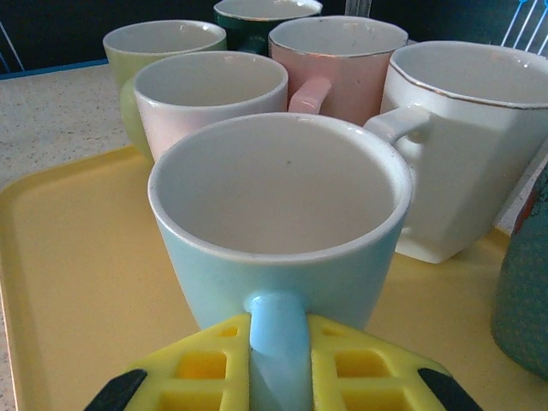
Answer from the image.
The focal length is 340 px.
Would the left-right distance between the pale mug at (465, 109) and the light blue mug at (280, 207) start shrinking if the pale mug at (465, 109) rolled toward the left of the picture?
yes
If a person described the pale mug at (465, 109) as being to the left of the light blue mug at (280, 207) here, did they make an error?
yes
